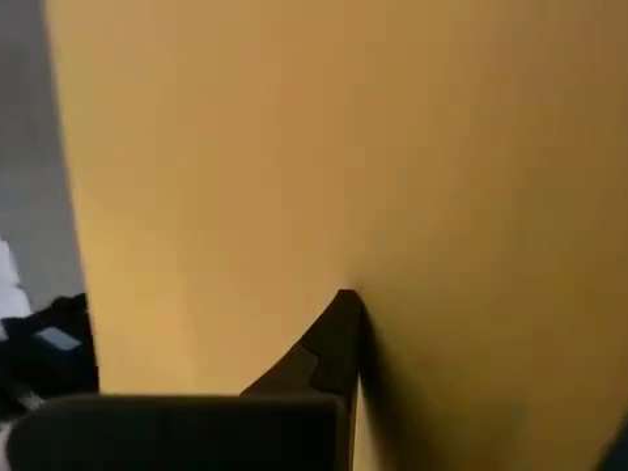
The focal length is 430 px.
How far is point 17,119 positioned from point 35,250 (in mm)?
675

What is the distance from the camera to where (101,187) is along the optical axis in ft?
0.60

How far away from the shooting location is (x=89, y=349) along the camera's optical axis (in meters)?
0.35

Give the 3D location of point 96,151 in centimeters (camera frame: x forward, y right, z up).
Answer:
(17.7, -9.0, 3.5)

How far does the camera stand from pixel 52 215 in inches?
74.38

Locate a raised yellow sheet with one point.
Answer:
(395, 314)

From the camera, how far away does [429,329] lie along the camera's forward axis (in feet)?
0.33

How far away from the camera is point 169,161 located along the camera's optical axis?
150 mm

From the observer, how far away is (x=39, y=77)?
157.9 cm

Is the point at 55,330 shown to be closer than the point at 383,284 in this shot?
No

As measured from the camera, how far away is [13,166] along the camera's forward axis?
195.0 cm

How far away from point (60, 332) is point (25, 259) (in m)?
2.28

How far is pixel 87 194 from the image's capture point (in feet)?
0.63

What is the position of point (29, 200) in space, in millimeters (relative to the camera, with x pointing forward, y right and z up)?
(1973, -1313, 160)

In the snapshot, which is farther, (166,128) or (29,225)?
(29,225)

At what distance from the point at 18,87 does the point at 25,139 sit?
21.8cm

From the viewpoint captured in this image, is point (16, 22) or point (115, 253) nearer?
point (115, 253)
